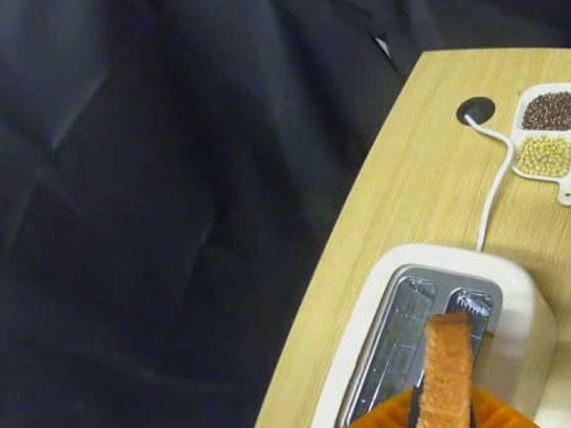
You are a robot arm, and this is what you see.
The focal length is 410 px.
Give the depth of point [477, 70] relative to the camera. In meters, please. I'd say 0.55 m.
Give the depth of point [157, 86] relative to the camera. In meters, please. I'd say 0.74 m.
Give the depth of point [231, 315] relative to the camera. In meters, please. I'd say 0.92 m.
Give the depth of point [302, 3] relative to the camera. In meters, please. I'd say 0.76 m.
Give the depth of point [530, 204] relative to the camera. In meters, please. I'd say 0.38 m.
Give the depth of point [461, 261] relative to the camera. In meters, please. I'd say 0.24 m.
